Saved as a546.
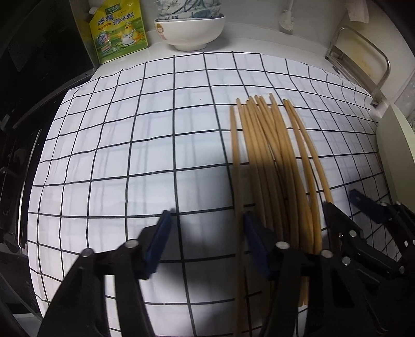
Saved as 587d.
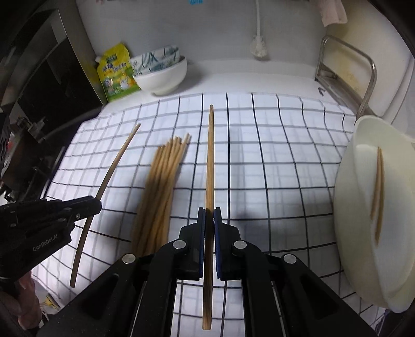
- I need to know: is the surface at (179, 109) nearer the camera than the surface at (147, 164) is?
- no
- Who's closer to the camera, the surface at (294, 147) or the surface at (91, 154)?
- Of the two, the surface at (294, 147) and the surface at (91, 154), the one nearest the camera is the surface at (294, 147).
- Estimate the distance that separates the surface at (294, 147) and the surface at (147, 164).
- From the surface at (294, 147) to the surface at (147, 164) it is 230 millimetres.
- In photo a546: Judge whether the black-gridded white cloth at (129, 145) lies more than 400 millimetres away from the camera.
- no
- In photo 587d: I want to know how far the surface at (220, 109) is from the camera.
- The camera is separated from the surface at (220, 109) by 276 millimetres.
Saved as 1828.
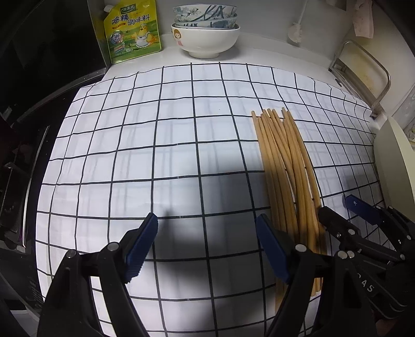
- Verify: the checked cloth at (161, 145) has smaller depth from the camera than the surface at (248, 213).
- no
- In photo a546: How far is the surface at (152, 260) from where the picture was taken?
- The depth at the surface at (152, 260) is 69 millimetres.
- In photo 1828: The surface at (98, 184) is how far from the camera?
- The surface at (98, 184) is at a depth of 146 millimetres.
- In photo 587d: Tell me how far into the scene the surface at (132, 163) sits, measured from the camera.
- The surface at (132, 163) appears at a camera distance of 243 millimetres.
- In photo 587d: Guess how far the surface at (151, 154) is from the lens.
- The surface at (151, 154) lies at roughly 247 millimetres from the camera.
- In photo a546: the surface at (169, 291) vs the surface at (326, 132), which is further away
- Comparing the surface at (169, 291) with the surface at (326, 132), the object at greater depth is the surface at (326, 132).
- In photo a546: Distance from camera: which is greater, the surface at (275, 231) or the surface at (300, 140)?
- Checking the surface at (275, 231) against the surface at (300, 140), the farther from the camera turns out to be the surface at (300, 140).
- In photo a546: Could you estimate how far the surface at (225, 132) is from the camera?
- Relative to the camera, the surface at (225, 132) sits at a depth of 159 millimetres.
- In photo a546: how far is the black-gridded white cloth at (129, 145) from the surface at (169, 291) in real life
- Measured point to point, the surface at (169, 291) and the black-gridded white cloth at (129, 145) are 146 millimetres apart.
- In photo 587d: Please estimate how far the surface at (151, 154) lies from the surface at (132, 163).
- Measured point to point, the surface at (151, 154) and the surface at (132, 163) are 36 millimetres apart.
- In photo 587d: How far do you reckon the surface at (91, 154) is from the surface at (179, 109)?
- The surface at (91, 154) and the surface at (179, 109) sit about 215 millimetres from each other.
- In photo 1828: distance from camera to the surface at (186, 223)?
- Seen from the camera, the surface at (186, 223) lies at a depth of 137 millimetres.
